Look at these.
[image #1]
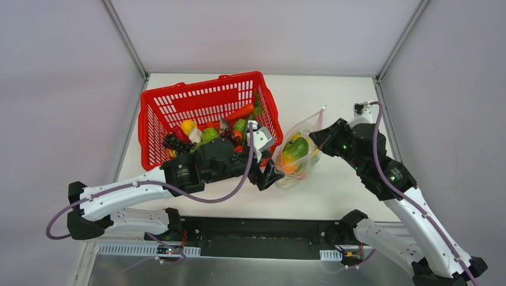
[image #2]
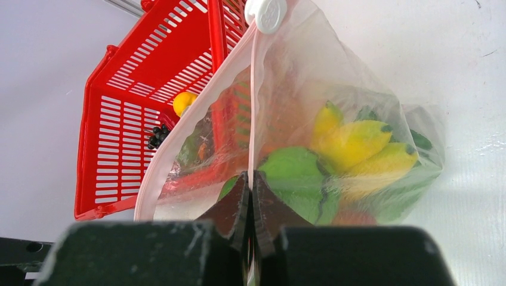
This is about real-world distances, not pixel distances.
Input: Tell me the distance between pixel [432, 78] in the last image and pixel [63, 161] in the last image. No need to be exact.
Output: About 32 inches
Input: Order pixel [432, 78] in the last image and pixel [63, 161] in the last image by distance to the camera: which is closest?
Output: Pixel [432, 78] in the last image
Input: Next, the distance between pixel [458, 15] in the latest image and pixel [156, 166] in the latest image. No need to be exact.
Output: About 16 inches
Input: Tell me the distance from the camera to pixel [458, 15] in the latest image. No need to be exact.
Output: About 13 inches
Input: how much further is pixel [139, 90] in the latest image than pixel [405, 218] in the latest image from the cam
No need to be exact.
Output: About 11 inches
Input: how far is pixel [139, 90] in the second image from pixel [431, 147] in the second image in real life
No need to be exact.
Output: About 23 inches
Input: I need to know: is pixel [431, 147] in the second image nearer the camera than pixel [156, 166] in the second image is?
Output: No
